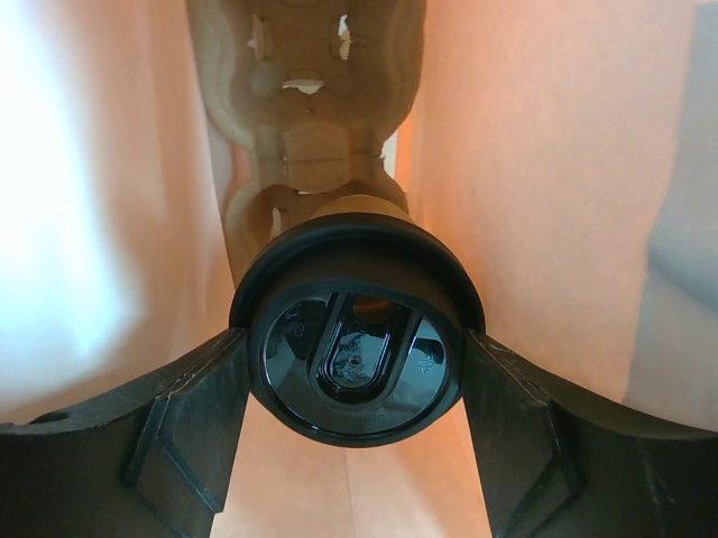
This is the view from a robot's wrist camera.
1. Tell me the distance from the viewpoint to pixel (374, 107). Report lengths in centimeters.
The camera is 19 centimeters from pixel (374, 107).
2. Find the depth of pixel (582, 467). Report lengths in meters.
About 0.07 meters.
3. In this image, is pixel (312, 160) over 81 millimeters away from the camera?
Yep.
